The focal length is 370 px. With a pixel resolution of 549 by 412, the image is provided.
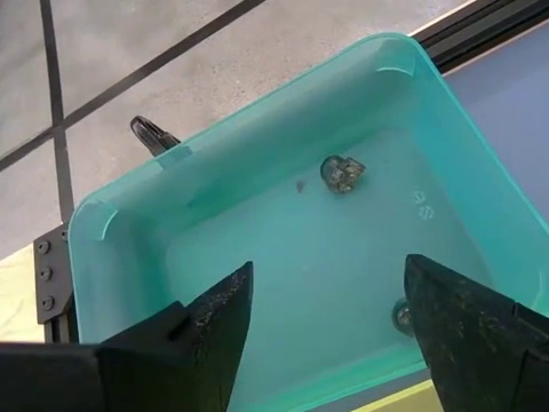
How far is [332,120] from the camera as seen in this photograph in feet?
0.599

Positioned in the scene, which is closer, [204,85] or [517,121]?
[517,121]

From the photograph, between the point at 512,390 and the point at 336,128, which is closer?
the point at 512,390

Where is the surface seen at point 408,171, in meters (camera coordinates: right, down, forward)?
(0.070, -0.018, 0.191)

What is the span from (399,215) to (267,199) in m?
0.075

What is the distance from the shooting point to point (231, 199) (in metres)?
0.220

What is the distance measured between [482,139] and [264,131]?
3.62 inches

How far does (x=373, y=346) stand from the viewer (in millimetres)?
177

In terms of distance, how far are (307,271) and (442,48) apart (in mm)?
139

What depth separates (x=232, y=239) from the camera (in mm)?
221

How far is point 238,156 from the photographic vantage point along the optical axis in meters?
0.187

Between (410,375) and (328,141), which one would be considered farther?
(328,141)

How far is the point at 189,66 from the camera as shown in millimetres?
1391

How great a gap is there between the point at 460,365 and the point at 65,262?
23.7 centimetres

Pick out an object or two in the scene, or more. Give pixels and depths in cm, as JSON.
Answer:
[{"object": "teal bin", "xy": [490, 206], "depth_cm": 14.6}]

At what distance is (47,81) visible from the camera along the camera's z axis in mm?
1708

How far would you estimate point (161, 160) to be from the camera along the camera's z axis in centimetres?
17.2

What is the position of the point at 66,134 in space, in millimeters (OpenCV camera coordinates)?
(-857, -296, 1554)
